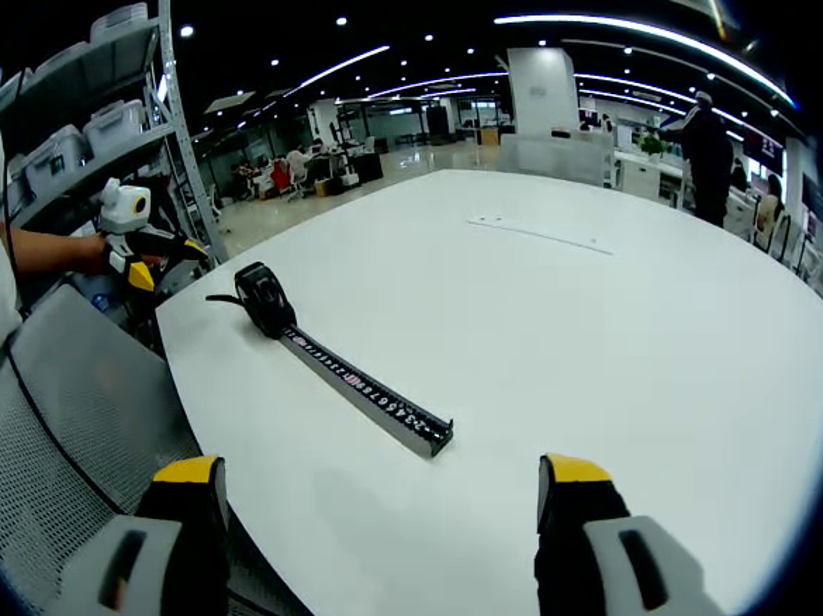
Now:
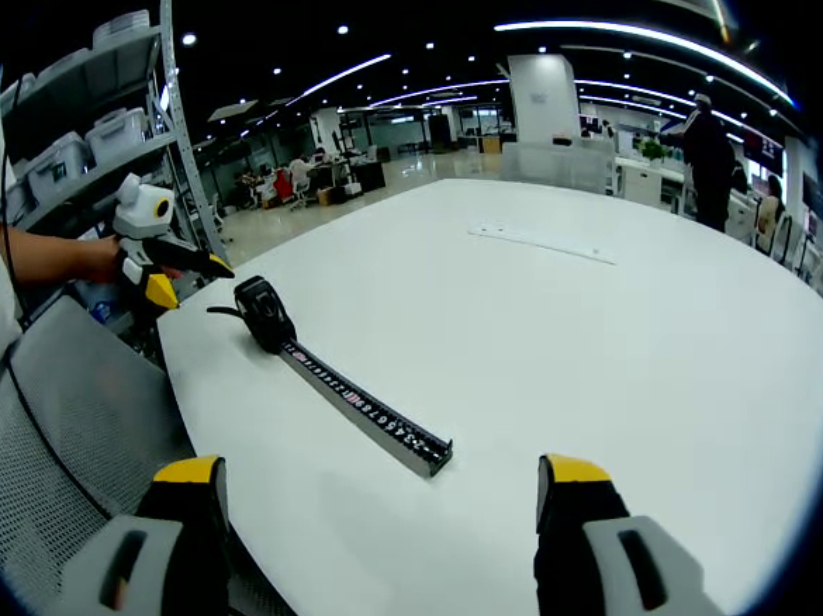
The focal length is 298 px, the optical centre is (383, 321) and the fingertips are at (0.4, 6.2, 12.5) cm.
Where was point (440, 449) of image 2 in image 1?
[441, 429]
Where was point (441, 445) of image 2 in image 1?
[441, 425]
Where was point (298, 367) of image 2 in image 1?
[299, 352]
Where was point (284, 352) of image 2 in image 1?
[285, 337]
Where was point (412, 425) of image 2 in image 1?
[413, 406]
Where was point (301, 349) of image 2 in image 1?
[301, 334]
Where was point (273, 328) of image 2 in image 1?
[274, 313]
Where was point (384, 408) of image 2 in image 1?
[385, 390]
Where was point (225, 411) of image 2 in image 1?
[226, 396]
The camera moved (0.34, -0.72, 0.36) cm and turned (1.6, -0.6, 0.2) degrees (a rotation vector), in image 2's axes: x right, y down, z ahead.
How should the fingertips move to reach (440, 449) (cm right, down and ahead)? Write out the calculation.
In image 1: (441, 429)
Lens distortion: too large to triangulate
Depth ≈ 19.5 cm
Right of the camera ≈ 4.0 cm
Down from the camera ≈ 9.1 cm
Offset = (right, down, depth) - fingertips = (4.0, 9.1, 19.5) - (0.4, 6.2, 12.5) = (3.6, 2.9, 7.0) cm
Between the fingers? no
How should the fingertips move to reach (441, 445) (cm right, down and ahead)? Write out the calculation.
In image 1: (441, 425)
Lens distortion: too large to triangulate
Depth ≈ 19.8 cm
Right of the camera ≈ 4.1 cm
Down from the camera ≈ 8.9 cm
Offset = (right, down, depth) - fingertips = (4.1, 8.9, 19.8) - (0.4, 6.2, 12.5) = (3.7, 2.7, 7.3) cm
Between the fingers? no
